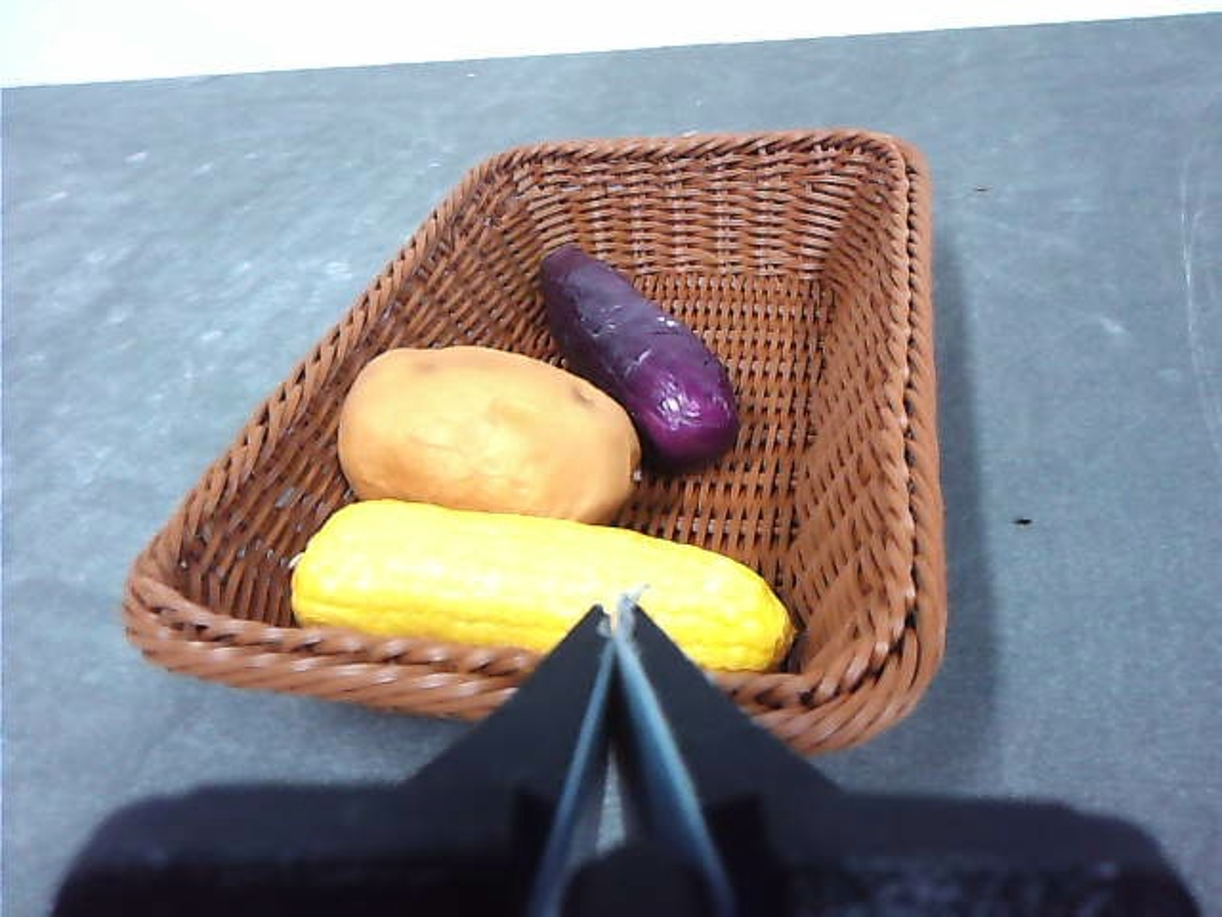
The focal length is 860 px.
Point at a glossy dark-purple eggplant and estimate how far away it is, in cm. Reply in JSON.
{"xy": [638, 356], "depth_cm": 27.7}
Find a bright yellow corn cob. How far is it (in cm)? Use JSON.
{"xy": [459, 572], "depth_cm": 21.4}
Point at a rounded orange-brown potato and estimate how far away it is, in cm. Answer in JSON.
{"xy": [487, 432], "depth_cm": 23.5}
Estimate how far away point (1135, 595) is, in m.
0.25
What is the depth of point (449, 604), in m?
0.21
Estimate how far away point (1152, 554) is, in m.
0.26
